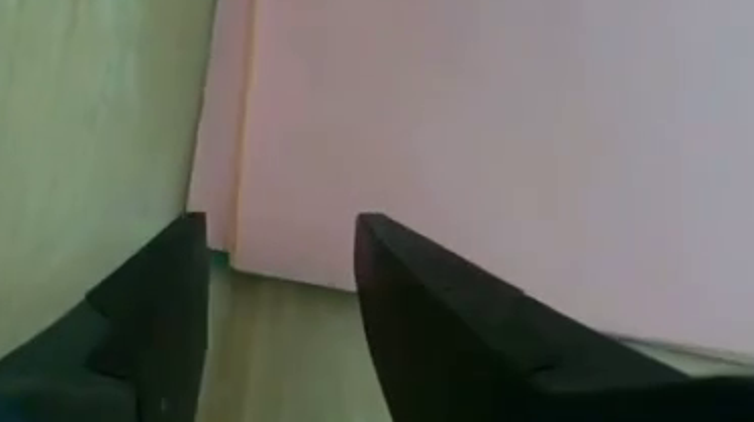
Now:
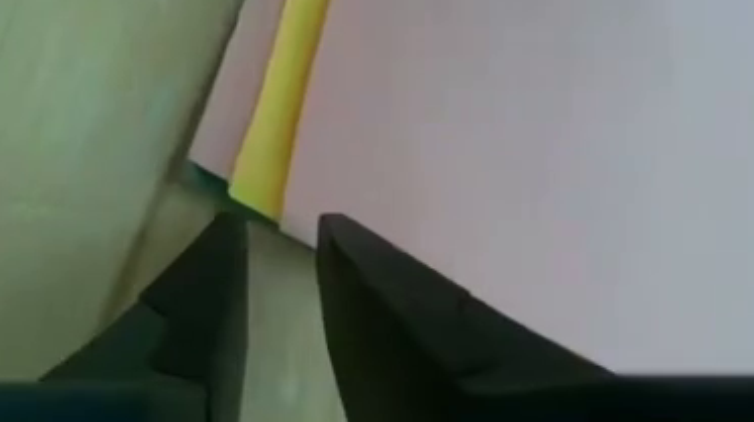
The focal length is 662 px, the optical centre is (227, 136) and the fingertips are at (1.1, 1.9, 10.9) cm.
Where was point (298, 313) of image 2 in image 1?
[348, 359]
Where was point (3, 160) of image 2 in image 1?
[11, 296]
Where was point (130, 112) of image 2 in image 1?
[124, 216]
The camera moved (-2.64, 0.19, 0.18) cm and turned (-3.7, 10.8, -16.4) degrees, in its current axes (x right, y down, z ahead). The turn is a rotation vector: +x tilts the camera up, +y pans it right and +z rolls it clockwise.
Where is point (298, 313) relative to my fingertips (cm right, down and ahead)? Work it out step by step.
In image 1: (348, 359)
Lens distortion: small
Corrected for the turn = (348, 359) rotated by (3.7, -10.8, 16.4) degrees = (163, 318)
Parallax in x = 163 - 298 = -135 px
Pixels from centre = 163 - 227 = -64 px
Depth = (focal length * move right - pixels from centre * move ahead) / parallax = (662 * (-2.64) - (-64) * 0.18) / (-135) = (-1747.68 - (-11.52)) / (-135) = -1736.16 / (-135) = 12.9 cm
Right of the camera = (x - centre x) * depth / focal length = (298 - 227) * 12.9 / 662 = 1.4 cm
Down from the camera = (y - centre y) * depth / focal length = (313 - 136) * 12.9 / 662 = 3.4 cm
Offset = (right, down, depth) - fingertips = (1.4, 3.4, 12.9) - (1.1, 1.9, 10.9) = (0.3, 1.5, 2.0) cm
Between the fingers? no
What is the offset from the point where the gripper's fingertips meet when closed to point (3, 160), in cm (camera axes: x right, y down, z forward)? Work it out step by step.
In image 1: (11, 296)
Lens distortion: small
Corrected for the turn = (11, 296) rotated by (3.7, -10.8, 16.4) degrees = (-168, 173)
Parallax in x = -168 - 3 = -171 px
Pixels from centre = -168 - 227 = -395 px
Depth = (focal length * move right - pixels from centre * move ahead) / parallax = (662 * (-2.64) - (-395) * 0.18) / (-171) = (-1747.68 - (-71.1)) / (-171) = -1676.58 / (-171) = 9.8 cm
Right of the camera = (x - centre x) * depth / focal length = (3 - 227) * 9.8 / 662 = -3.3 cm
Down from the camera = (y - centre y) * depth / focal length = (160 - 136) * 9.8 / 662 = 0.4 cm
Offset = (right, down, depth) - fingertips = (-3.3, 0.4, 9.8) - (1.1, 1.9, 10.9) = (-4.4, -1.5, -1.1) cm
Between the fingers? maybe
